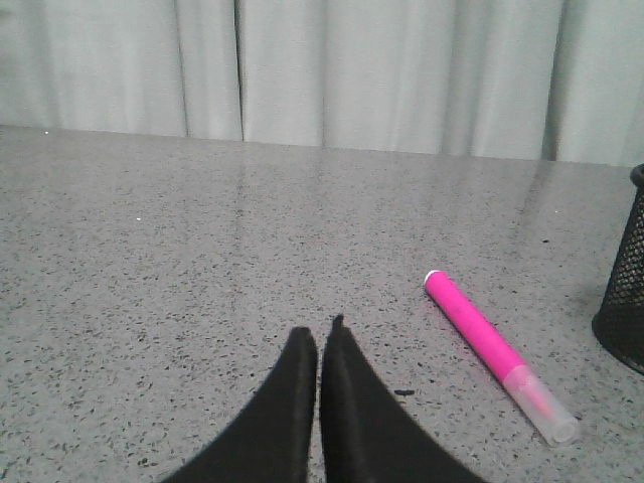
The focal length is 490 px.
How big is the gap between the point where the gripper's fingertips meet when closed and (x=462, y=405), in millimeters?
142

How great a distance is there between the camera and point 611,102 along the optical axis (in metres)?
0.64

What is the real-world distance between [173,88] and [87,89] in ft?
0.37

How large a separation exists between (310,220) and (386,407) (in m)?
0.34

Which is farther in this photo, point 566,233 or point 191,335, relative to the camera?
point 566,233

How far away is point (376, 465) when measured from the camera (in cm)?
6.4

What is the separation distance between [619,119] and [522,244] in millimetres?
357

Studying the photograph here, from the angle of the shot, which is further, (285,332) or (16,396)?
(285,332)

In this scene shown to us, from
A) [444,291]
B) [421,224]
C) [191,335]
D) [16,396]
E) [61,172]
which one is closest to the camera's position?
[16,396]

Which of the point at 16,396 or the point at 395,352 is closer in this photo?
the point at 16,396

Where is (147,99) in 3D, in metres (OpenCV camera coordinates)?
(-0.222, -0.155, 0.633)

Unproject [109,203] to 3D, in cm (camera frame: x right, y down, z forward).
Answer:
(-18.3, -1.5, 42.6)

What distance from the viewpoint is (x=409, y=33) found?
595 millimetres

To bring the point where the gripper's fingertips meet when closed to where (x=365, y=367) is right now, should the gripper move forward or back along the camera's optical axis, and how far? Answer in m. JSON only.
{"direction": "back", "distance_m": 0.024}

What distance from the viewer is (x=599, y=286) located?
0.35 m

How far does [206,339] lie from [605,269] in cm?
29.4

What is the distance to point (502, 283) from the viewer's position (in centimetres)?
34.2

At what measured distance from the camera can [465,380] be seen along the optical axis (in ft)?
0.81

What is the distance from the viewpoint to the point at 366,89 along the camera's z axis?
64.6cm

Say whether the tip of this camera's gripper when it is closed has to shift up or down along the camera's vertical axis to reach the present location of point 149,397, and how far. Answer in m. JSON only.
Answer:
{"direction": "down", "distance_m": 0.046}

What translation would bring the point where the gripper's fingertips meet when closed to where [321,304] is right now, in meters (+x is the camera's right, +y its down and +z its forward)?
(0.000, 0.017, 0.185)

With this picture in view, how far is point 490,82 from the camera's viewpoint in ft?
2.07

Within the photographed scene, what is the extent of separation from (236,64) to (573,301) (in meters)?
0.47

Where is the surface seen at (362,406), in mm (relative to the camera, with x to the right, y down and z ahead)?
(6, 30, 80)

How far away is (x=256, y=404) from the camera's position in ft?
0.26

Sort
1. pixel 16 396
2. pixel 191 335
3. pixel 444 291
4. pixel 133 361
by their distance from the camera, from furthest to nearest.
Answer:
pixel 444 291, pixel 191 335, pixel 133 361, pixel 16 396

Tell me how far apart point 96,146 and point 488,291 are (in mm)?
471
